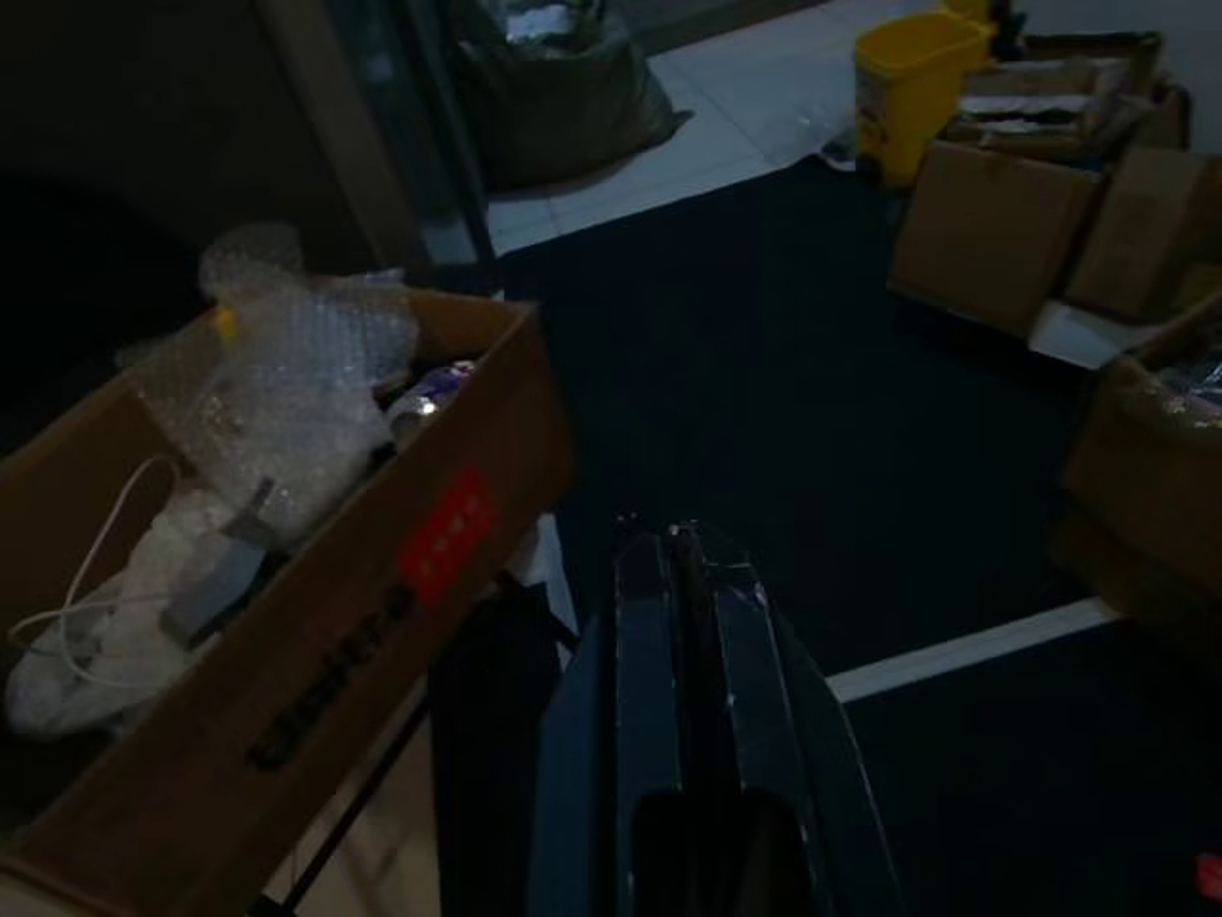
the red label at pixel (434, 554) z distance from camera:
54.6cm
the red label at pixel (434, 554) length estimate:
9.2cm
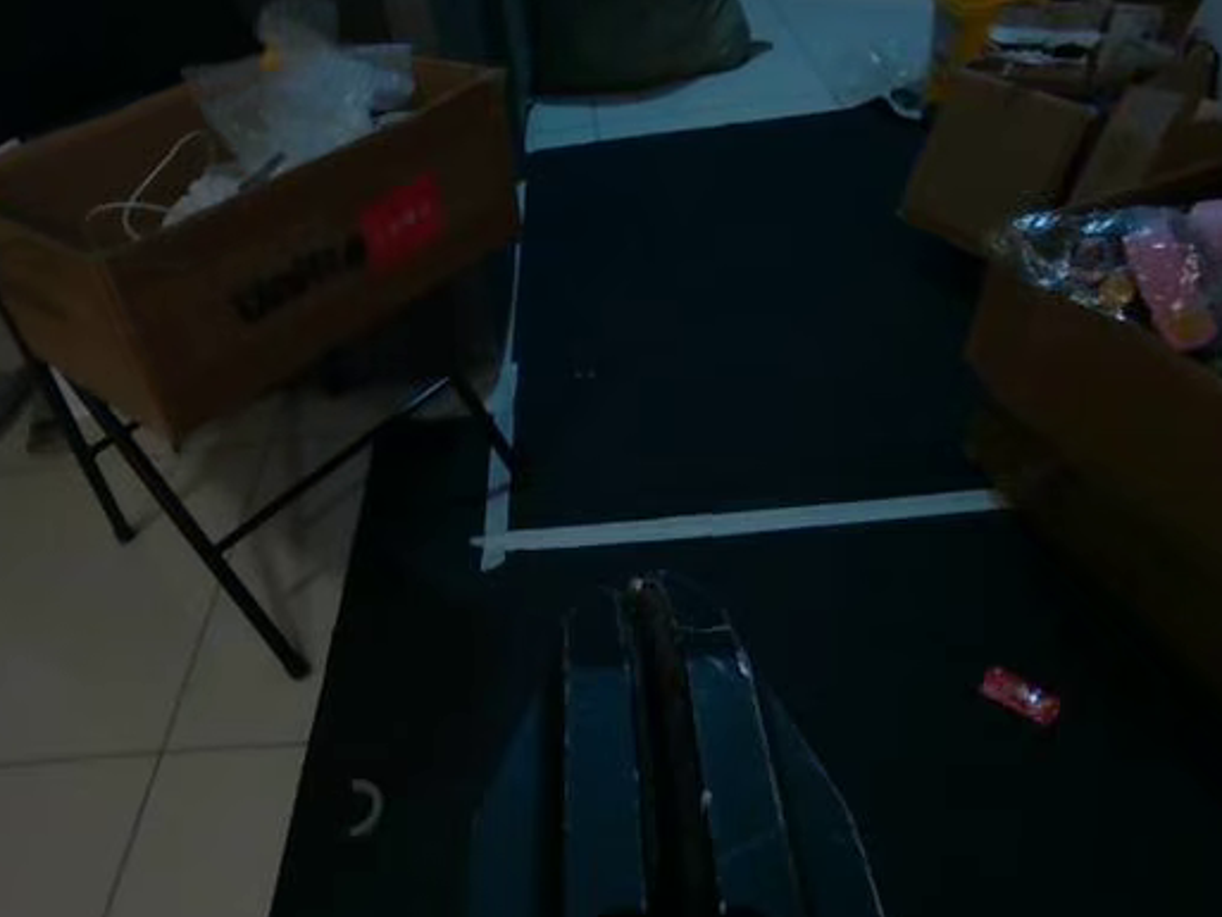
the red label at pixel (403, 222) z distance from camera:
90.3cm
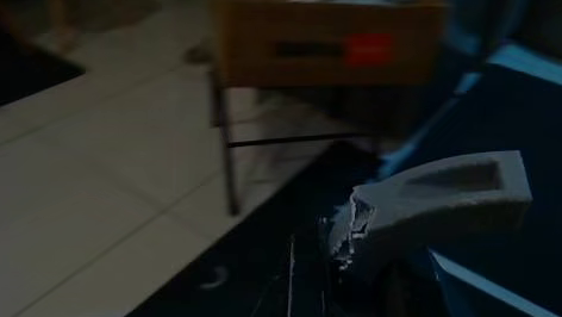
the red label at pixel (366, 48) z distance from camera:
94.4cm
